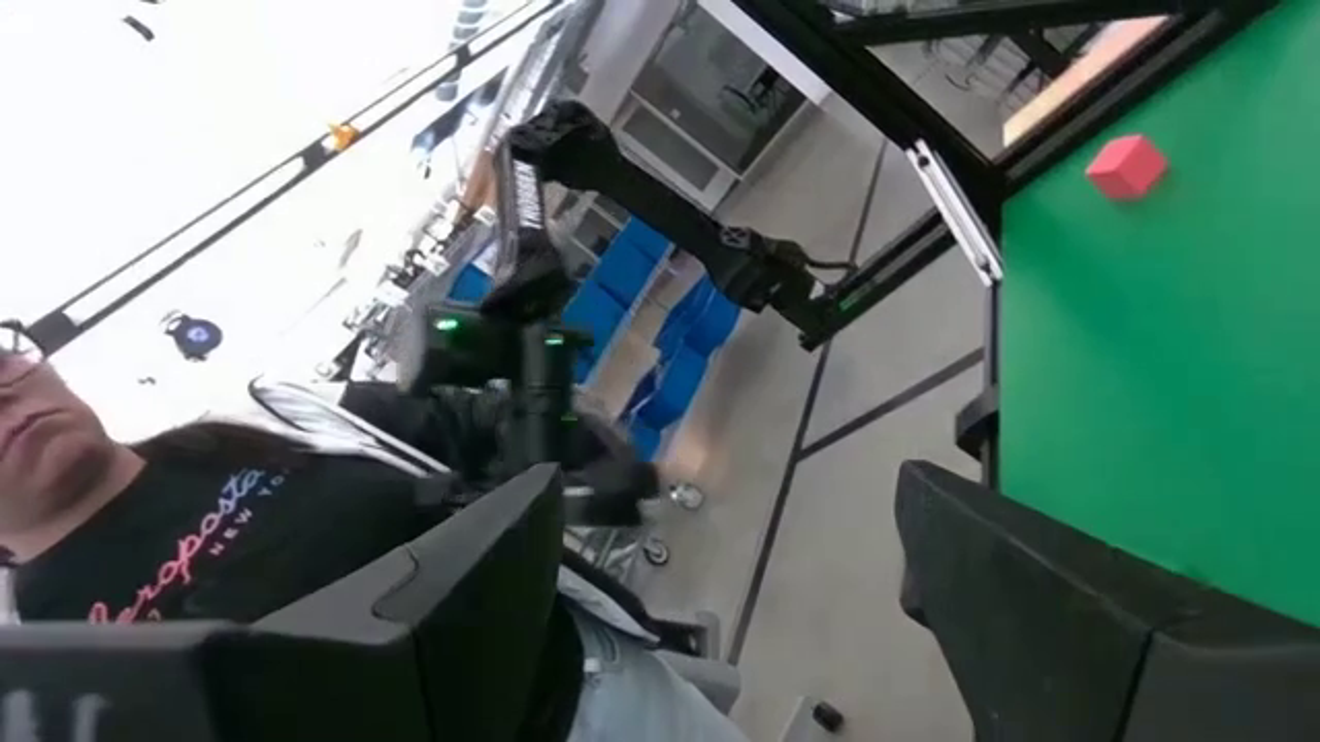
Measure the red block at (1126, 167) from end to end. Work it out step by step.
True size ~ 4.0 cm
Opposite edges: (1105, 146), (1147, 188)
Apparent size = sqrt((1147 - 1105)**2 + (188 - 146)**2) = 59 px
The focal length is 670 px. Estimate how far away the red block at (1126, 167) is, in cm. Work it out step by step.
Distance = focal length * true size / apparent size = 670 * 4.0 / 59 = 45.4 cm
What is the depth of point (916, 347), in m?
2.285
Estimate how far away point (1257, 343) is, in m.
0.320
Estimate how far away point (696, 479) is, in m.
3.270
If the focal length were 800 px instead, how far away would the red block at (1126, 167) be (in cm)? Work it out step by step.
Distance = focal length * true size / apparent size = 800 * 4.0 / 59 = 54.2 cm
